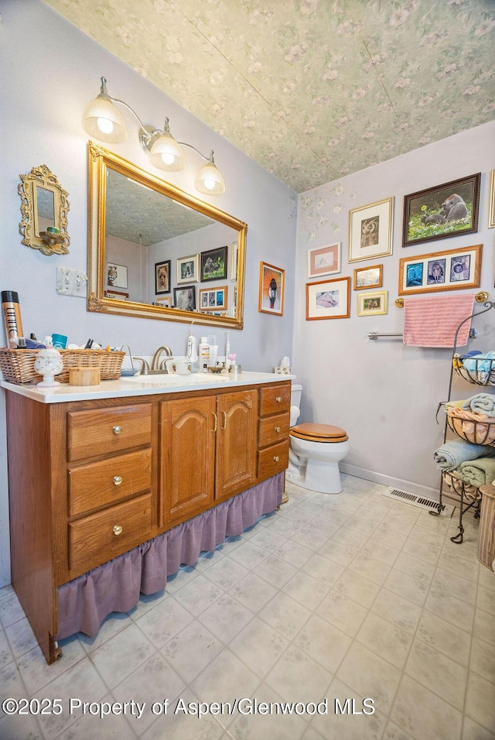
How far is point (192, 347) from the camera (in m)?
1.824
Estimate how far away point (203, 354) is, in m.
1.890
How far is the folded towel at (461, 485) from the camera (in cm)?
157.1
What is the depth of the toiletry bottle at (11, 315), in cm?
113.2
